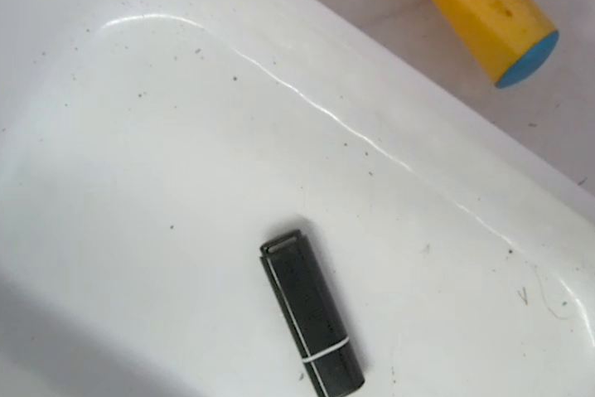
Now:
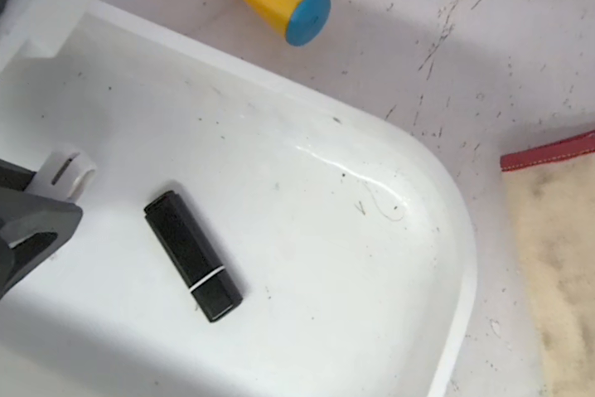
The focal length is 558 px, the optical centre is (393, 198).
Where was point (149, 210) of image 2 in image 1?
[268, 251]
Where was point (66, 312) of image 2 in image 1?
[131, 350]
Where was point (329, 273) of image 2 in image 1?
[471, 366]
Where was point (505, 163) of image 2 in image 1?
out of view
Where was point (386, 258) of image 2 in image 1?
[542, 360]
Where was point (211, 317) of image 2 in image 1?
out of view
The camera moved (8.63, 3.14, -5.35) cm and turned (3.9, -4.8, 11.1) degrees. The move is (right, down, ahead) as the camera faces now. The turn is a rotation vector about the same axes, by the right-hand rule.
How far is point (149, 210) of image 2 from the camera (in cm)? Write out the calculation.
Match in image 1: (268, 251)
Lens distortion: small
Corrected for the turn = (268, 251) rotated by (-3.9, 4.8, -11.1) degrees = (331, 307)
Shift in x = 331 − 149 = 182 px
Pixels from centre = 331 − 393 = -62 px
Depth = (focal length × move right − pixels from centre × move ahead) / shift = (558 × 8.63 − (-62) × (-5.35)) / 182 = (4815.54 − 331.7) / 182 = 4483.84 / 182 = 24.6 cm
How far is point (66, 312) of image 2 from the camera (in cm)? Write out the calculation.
Match in image 1: (131, 350)
Lens distortion: small, but non-square pixels can throw off triangulation
Depth by eye ≈ 25.5 cm
